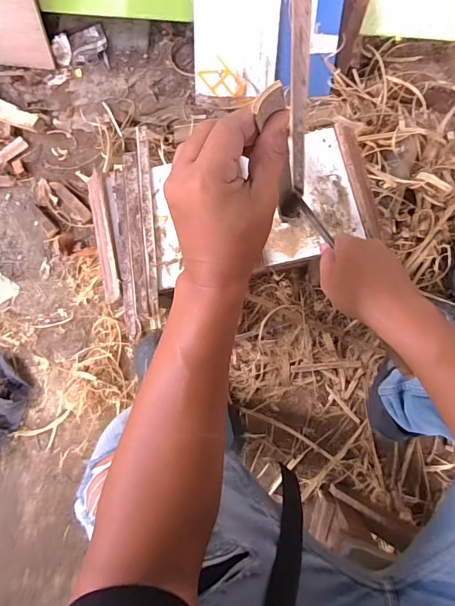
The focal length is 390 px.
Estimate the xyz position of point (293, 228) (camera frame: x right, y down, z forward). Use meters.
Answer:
(0.090, -0.102, 0.517)

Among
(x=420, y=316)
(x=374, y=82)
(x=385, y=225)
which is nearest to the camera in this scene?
(x=420, y=316)

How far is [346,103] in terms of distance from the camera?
785 millimetres

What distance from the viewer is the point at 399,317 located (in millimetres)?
330

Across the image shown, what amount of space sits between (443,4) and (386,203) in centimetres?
41.1

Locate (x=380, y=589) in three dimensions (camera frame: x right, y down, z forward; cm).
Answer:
(14.9, 27.4, 39.3)

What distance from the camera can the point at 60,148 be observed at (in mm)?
897

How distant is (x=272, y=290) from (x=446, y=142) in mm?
479

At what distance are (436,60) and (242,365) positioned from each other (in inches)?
31.48

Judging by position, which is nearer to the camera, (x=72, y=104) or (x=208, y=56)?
(x=208, y=56)

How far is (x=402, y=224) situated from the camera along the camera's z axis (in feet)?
2.403

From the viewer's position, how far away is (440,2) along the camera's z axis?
70.5 cm

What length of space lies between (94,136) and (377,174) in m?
0.632

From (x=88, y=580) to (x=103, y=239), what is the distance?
0.392m

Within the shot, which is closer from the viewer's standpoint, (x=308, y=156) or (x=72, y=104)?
(x=308, y=156)

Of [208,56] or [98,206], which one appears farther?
[208,56]

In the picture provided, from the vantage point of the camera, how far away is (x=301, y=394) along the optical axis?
0.796 meters

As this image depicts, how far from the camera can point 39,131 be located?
0.872 m

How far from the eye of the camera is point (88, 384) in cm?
79.4

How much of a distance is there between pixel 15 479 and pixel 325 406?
63.6 cm

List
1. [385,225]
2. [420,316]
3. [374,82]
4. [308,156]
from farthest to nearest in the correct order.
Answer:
[374,82]
[385,225]
[308,156]
[420,316]

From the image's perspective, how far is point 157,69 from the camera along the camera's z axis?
894 mm

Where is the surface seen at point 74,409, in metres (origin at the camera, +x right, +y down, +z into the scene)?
(-0.296, 0.204, 0.797)
